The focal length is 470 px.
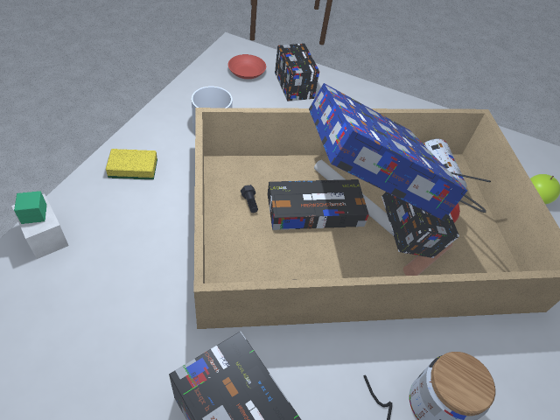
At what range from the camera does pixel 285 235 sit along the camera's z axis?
2.859 ft

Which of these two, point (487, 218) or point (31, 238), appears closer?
point (31, 238)

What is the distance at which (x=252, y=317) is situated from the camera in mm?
728

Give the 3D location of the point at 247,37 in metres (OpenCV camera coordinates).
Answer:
(-0.179, -0.939, 2.543)

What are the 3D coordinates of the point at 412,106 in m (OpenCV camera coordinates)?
(0.326, -0.255, 1.164)

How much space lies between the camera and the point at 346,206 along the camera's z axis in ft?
2.89

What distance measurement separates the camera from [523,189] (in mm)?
861

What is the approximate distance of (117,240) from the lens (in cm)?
83.1

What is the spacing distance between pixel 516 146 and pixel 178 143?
2.537 ft

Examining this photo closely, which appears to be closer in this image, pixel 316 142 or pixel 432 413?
pixel 432 413

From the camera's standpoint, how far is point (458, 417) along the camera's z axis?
616 millimetres

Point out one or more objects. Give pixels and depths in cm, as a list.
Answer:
- bowl (247, 66): 119.8 cm
- box (317, 204): 87.7 cm
- block (44, 234): 76.0 cm
- jar (452, 388): 62.0 cm

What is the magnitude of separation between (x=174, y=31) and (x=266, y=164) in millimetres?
1840

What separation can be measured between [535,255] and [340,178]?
371 mm

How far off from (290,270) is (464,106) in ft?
6.08

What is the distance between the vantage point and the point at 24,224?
76.1 cm

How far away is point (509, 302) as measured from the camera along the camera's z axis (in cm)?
78.1
